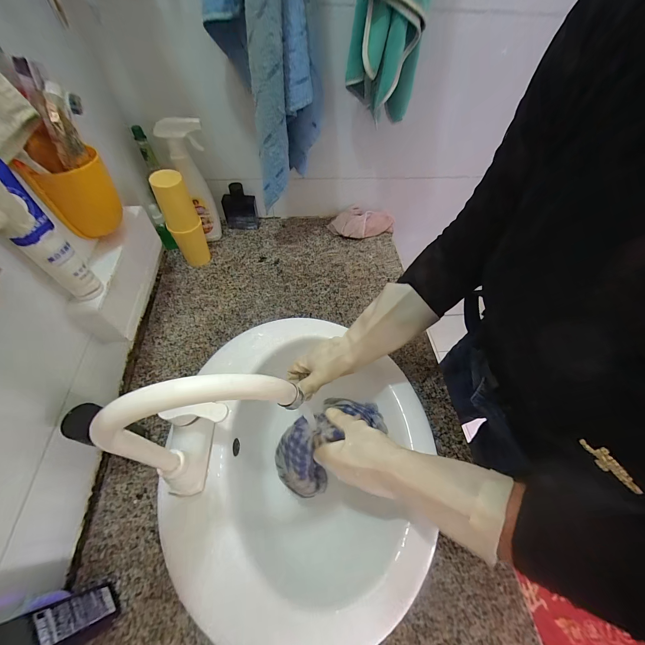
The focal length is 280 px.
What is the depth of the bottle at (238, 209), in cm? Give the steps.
Opposite edges: (238, 182), (238, 229)
Physical size ≈ 12.4 cm
Size in the image = 229 - 182 = 47 px
Depth = focal length * physical size / size in the image = 280 * 12.4 / 47 = 73.9 cm
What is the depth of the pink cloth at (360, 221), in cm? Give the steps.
Opposite edges: (331, 220), (392, 229)
Physical size ≈ 17.4 cm
Size in the image = sqrt((392 - 331)^2 + (229 - 220)^2) = 62 px
Depth = focal length * physical size / size in the image = 280 * 17.4 / 62 = 78.6 cm
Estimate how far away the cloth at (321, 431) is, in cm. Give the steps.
Opposite edges: (286, 486), (374, 404)
Physical size ≈ 20.0 cm
Size in the image = sqrt((374 - 286)^2 + (486 - 404)^2) = 120 px
Depth = focal length * physical size / size in the image = 280 * 20.0 / 120 = 46.7 cm
